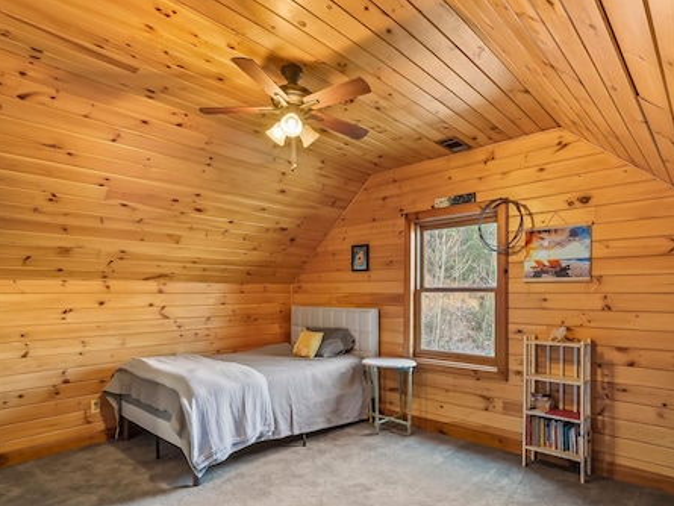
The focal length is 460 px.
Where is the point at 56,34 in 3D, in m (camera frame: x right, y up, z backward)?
(-1.34, 1.05, -2.42)

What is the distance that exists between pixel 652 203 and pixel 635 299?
0.67m

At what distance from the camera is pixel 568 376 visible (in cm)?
321

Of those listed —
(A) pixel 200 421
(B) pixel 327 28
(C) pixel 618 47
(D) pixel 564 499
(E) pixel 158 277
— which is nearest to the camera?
(C) pixel 618 47

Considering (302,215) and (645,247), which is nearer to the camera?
(645,247)

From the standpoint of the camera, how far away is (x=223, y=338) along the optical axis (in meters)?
5.16

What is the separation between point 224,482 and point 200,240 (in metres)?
2.22

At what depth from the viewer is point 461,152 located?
4072 mm

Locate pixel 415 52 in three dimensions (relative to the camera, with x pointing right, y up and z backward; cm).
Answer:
(42, 105, -240)

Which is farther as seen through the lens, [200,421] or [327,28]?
[200,421]

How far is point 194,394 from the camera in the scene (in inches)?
129

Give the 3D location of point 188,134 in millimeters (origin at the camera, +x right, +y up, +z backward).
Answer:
(-1045, 846, -3454)

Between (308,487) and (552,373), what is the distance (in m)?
2.00

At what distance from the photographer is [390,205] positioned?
467 centimetres

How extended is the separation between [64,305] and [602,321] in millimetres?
4400

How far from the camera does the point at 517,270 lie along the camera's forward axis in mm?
3659

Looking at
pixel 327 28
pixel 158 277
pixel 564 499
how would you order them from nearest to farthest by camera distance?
pixel 327 28
pixel 564 499
pixel 158 277

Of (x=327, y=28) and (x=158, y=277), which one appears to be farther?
(x=158, y=277)

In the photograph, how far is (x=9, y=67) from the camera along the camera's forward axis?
265 cm

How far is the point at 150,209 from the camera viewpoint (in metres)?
3.99

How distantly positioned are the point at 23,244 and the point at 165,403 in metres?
1.64

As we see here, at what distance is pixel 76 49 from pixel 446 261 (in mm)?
3190

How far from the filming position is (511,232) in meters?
3.72
